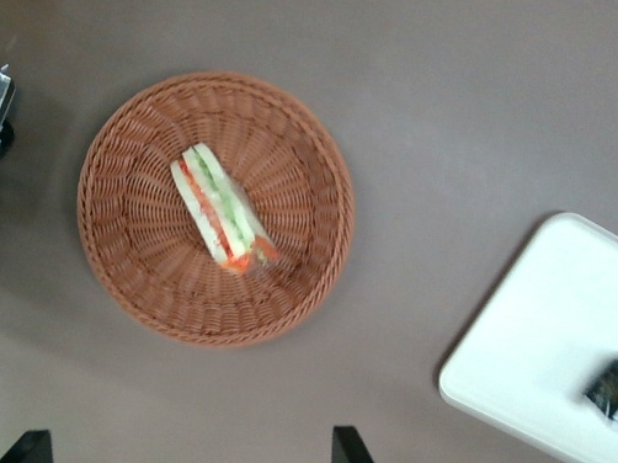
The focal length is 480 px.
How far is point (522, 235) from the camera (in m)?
0.556
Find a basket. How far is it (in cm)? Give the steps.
Location: (138, 270)
Edge pixels: (78, 209), (352, 209)
Size in the image = 352 - 78 = 274 px
Physical size ≈ 29.2 cm
Depth = focal length * physical size / size in the image = 480 * 29.2 / 274 = 51.2 cm
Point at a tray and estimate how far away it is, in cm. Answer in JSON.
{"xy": [544, 344], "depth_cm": 59.1}
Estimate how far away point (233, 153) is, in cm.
53.1
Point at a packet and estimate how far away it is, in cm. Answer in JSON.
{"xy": [617, 390], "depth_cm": 57.4}
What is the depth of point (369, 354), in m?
0.605
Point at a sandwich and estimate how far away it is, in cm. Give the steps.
Location: (220, 208)
Edge pixels: (197, 224), (240, 197)
Size in the image = sqrt((240 - 197)^2 + (224 - 197)^2) = 51 px
Physical size ≈ 5.1 cm
Depth = focal length * physical size / size in the image = 480 * 5.1 / 51 = 48.0 cm
